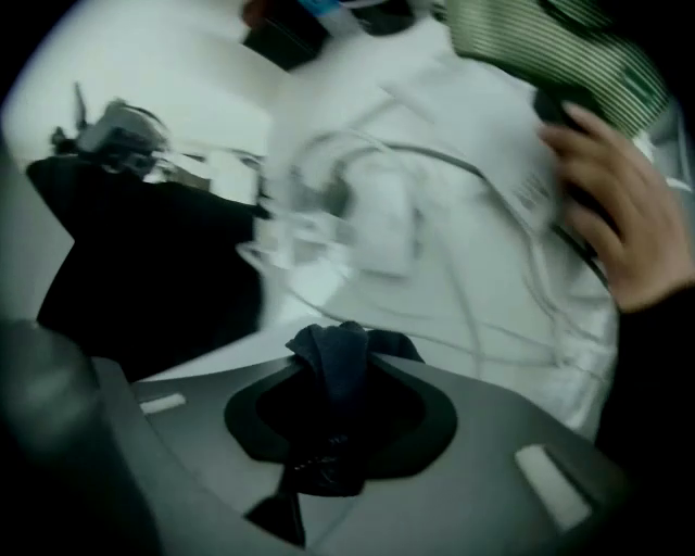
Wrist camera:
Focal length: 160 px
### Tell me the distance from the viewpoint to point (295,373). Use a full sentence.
Point (295,373) lies at roughly 7.3 cm from the camera.

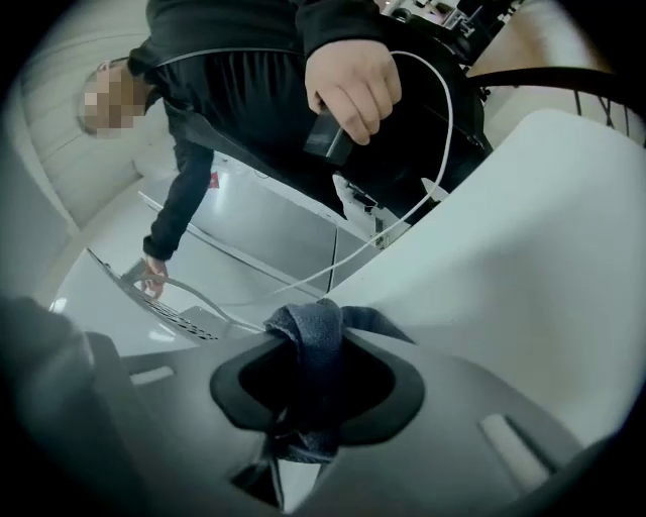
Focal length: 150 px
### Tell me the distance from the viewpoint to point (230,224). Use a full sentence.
Point (230,224) lies at roughly 48.5 cm from the camera.

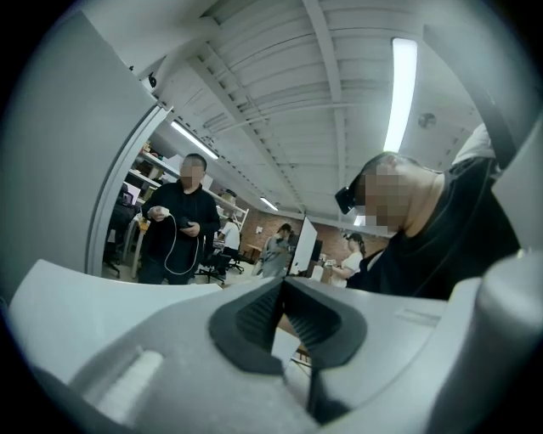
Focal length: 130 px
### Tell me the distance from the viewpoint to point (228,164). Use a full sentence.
Point (228,164) lies at roughly 331.8 cm from the camera.

